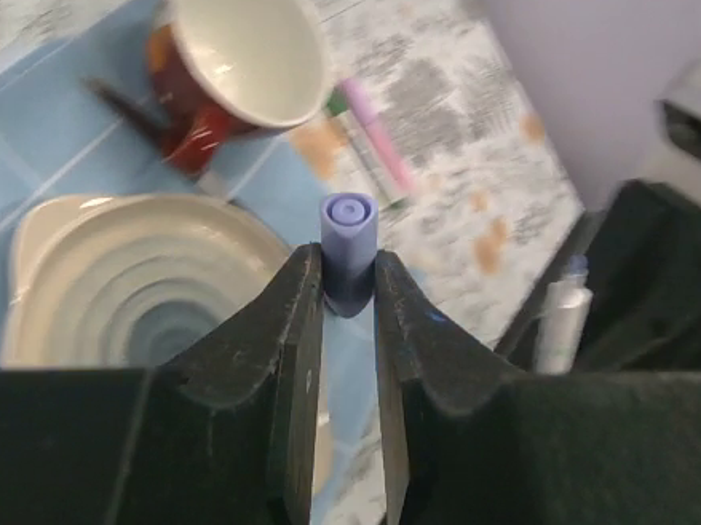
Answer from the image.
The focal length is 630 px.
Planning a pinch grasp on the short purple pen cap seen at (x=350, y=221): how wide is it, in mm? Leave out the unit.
12

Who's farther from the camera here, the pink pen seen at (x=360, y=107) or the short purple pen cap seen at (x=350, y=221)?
pink pen

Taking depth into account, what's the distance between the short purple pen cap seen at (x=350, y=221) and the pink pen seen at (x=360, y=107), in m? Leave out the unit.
0.389

